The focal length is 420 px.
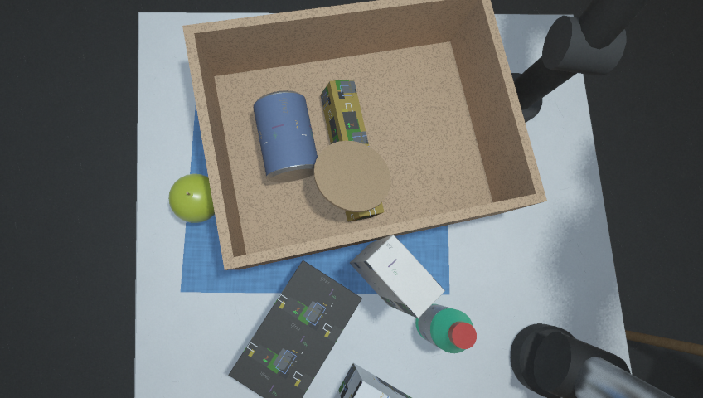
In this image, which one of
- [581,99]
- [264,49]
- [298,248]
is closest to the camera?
[298,248]

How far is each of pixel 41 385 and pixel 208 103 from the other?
114.9 centimetres

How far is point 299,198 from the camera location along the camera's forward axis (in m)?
0.608

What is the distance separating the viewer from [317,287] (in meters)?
0.531

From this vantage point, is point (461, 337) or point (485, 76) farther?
point (485, 76)

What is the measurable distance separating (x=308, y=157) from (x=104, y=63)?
3.733 ft

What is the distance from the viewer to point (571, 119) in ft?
2.242

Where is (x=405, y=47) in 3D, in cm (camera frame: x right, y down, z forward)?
(8.6, -24.1, 66.5)

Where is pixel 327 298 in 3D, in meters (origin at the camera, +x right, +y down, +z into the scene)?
(-0.030, 0.126, 0.530)

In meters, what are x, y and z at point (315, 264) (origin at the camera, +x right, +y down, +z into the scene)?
(-0.052, 0.093, 0.599)

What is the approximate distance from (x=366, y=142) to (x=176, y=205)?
0.265 meters

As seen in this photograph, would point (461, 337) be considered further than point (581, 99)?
No

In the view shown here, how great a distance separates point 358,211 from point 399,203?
0.114 m

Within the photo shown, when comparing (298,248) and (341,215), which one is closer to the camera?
(298,248)

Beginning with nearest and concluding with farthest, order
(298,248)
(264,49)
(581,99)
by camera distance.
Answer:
(298,248) < (264,49) < (581,99)

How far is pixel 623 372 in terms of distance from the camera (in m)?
0.452

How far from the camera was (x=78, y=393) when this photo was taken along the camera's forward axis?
117.8 cm

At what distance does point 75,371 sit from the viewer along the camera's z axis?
3.890 ft

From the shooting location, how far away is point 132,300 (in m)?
1.233

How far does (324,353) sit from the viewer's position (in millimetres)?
519

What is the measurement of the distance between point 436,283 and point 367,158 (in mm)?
199

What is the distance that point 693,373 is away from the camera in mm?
1394

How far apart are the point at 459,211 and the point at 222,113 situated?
14.46 inches
